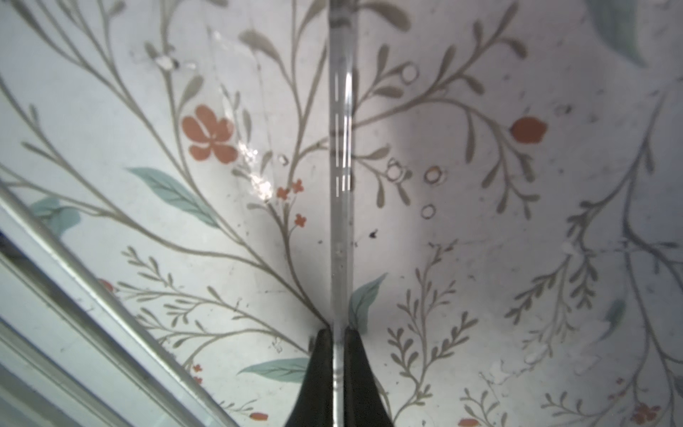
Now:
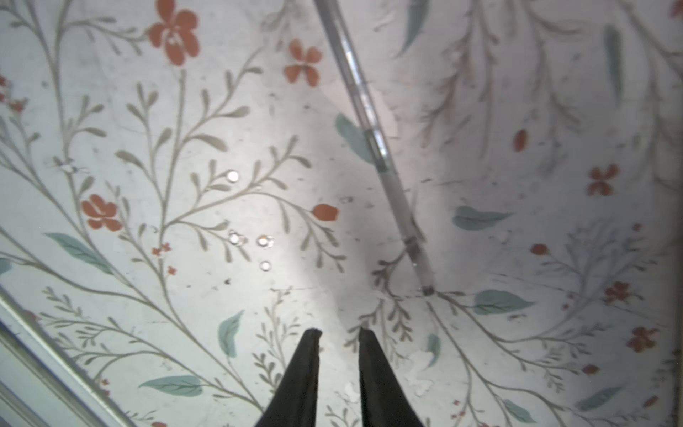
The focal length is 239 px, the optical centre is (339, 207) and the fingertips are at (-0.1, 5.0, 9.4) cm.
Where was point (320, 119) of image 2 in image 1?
out of view
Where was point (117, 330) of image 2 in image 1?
[218, 303]
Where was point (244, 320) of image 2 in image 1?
[385, 286]
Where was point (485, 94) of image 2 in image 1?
out of view
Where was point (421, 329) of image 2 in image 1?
[606, 293]
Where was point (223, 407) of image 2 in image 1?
[339, 395]
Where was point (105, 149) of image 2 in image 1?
[224, 29]
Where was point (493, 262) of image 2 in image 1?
out of view
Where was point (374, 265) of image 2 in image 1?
[573, 208]
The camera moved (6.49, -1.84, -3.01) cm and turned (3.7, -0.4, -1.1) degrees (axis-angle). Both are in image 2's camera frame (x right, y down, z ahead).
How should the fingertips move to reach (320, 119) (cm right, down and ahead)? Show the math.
Match in image 1: out of view, so can't triangulate
Depth ≈ 9.3 cm
Right of the camera ≈ -0.7 cm
Down from the camera ≈ -3.2 cm
Offset = (right, down, depth) - fingertips = (-0.7, -3.2, 9.3) - (-0.1, 5.0, 9.4) = (-0.6, -8.2, -0.1) cm
Would the fingertips close on that exact spot? no
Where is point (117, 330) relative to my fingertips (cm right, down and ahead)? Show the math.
Match in image 1: (218, 303)
Lens distortion: small
Without the rotation = (218, 303) rotated by (-3.7, 0.4, 1.1) degrees = (215, 319)
Shift in x = 215 - 117 = 98 px
Pixels from centre = 215 - 339 = -124 px
Depth = (focal length · move right - pixels from centre · move ahead) / shift = (239 · 6.49 - (-124) · (-3.01)) / 98 = (1551.11 - 373.24) / 98 = 1177.87 / 98 = 12.0 cm
Right of the camera ≈ -11.2 cm
Down from the camera ≈ 5.8 cm
Offset = (right, down, depth) - fingertips = (-11.2, 5.8, 12.0) - (-0.1, 5.0, 9.4) = (-11.1, 0.8, 2.6) cm
Would the fingertips close on that exact spot? no
